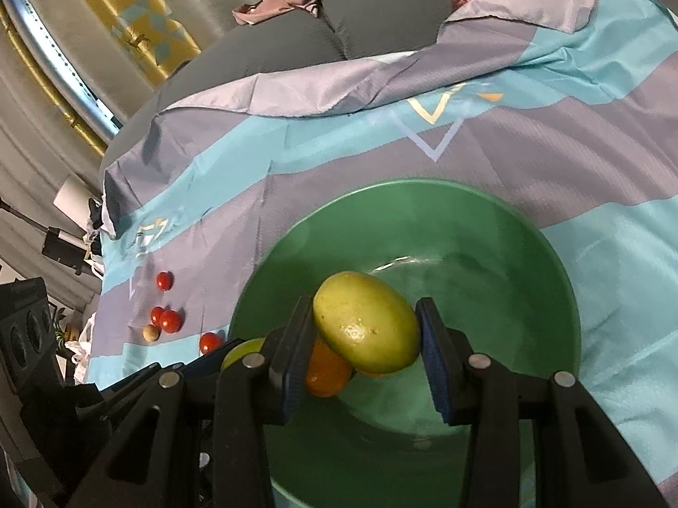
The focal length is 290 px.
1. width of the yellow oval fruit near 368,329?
3.2 cm
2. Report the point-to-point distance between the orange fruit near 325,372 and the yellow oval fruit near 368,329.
10.6 cm
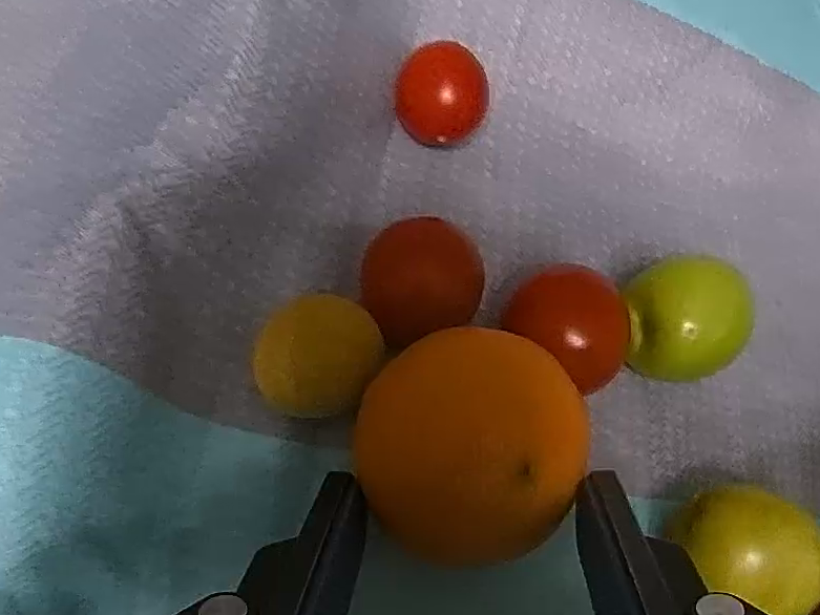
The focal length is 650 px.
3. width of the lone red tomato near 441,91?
2.6 cm
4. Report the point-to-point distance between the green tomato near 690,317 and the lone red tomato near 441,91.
8.6 cm
